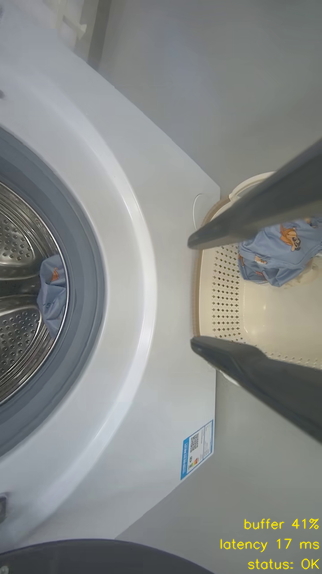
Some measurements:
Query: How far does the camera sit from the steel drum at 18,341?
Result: 48 centimeters
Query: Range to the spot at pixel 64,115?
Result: 24 centimeters
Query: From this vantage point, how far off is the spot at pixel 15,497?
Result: 19 centimeters
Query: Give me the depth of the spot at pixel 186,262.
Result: 39 centimeters
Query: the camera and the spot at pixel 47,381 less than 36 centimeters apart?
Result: yep
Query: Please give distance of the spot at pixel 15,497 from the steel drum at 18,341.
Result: 34 centimeters
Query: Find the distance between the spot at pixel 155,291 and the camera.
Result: 33 centimeters
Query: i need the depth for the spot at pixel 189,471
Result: 36 centimeters
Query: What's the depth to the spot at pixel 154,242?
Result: 33 centimeters
